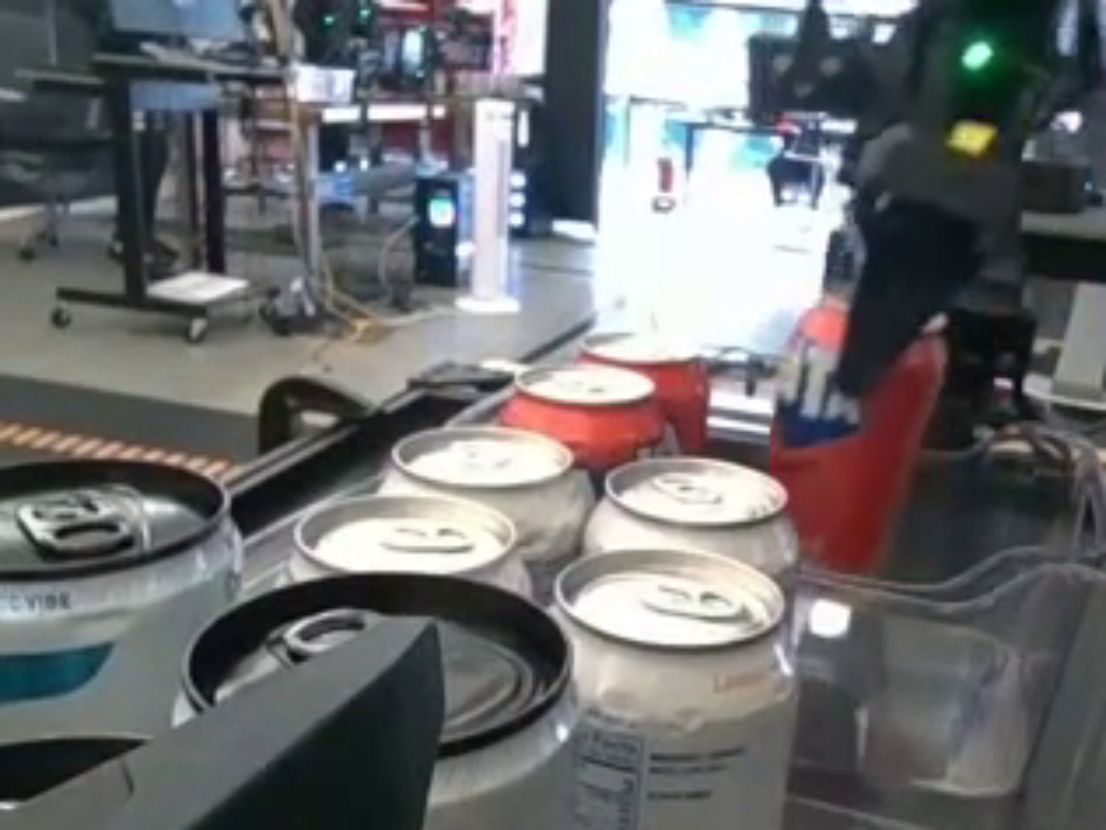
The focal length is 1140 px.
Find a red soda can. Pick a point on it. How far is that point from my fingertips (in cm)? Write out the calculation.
Where the fingertips would meet: at (829, 671), depth ≈ 11.0 cm
Red soda can: at (841, 443), depth ≈ 46.3 cm
Forward = object depth − fingertip depth = 46.3 − 11.0 = 35.3 cm
Right of the fingertips ≈ 3.8 cm
Down from the fingertips ≈ -3.1 cm
Straight-line distance = √(forward² + right² + down²) = √(35.3² + 3.8² + (-3.1)²) = 35.6 cm
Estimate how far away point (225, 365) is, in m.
3.749
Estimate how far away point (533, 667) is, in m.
0.174
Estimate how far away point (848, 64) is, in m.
0.434
